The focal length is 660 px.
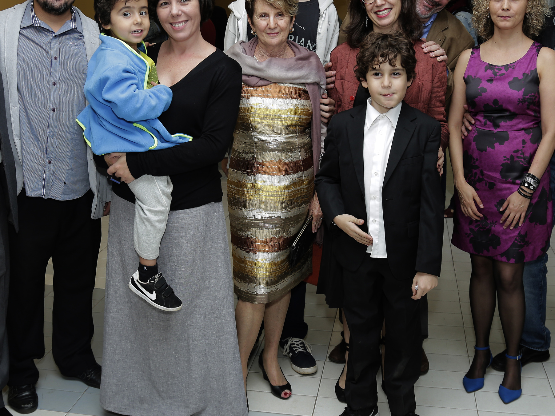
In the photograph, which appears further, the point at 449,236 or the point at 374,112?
the point at 449,236

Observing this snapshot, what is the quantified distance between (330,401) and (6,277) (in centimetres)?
150

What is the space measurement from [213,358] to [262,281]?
1.25ft

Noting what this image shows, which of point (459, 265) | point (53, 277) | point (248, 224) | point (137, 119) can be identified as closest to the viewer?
point (137, 119)

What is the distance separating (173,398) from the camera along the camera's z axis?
270 centimetres

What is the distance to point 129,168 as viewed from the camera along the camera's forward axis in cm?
238

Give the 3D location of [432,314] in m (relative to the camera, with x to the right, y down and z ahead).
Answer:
(0.89, 0.61, 3.87)

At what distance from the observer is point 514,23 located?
2690mm

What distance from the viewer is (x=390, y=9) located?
8.79 feet

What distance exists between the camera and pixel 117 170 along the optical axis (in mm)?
2392

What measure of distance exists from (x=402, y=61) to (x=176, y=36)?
0.85 metres

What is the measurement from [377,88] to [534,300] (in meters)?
1.48

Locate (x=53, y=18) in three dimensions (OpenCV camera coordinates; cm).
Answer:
(-94, -79, 267)

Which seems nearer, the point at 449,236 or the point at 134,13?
the point at 134,13

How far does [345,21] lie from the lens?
9.41 feet

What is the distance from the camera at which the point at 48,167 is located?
2688 millimetres

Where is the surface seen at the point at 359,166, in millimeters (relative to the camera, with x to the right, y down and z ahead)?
(306, -158, 2482)

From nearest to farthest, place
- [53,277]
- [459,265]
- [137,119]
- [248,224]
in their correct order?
[137,119]
[248,224]
[53,277]
[459,265]

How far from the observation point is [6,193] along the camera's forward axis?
8.76ft

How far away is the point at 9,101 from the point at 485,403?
240cm

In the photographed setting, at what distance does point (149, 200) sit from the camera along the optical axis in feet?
7.97

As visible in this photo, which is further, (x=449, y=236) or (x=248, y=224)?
(x=449, y=236)

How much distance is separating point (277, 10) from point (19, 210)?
137 centimetres
